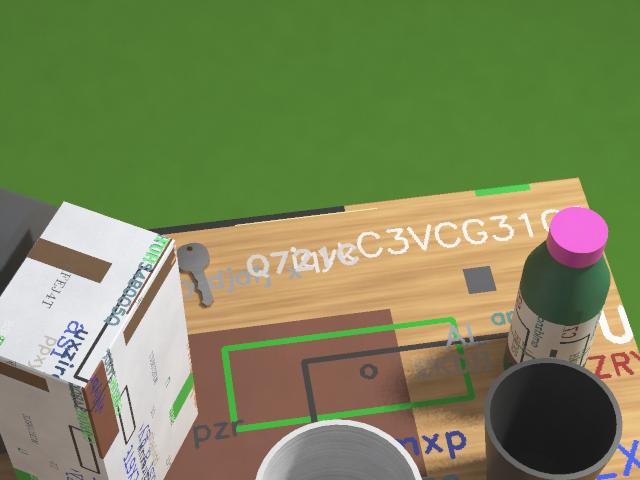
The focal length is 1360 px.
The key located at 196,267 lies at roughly 85.0 cm from the camera.
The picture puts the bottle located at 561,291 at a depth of 71.9 cm.
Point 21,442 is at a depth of 68.3 cm.
